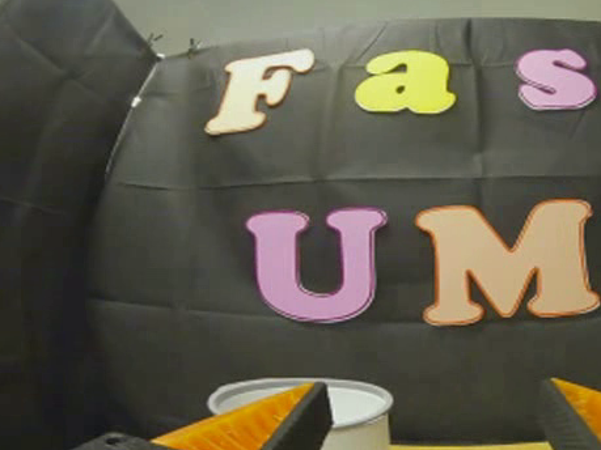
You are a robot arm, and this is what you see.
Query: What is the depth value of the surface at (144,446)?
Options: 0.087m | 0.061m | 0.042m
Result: 0.087m
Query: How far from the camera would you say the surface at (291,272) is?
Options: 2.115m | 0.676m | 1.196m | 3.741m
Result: 0.676m
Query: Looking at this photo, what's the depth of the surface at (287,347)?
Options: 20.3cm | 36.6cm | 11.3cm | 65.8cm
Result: 65.8cm
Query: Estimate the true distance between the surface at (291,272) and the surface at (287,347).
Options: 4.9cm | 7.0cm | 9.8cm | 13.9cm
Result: 13.9cm
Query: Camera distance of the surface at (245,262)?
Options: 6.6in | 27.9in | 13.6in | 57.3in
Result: 27.9in
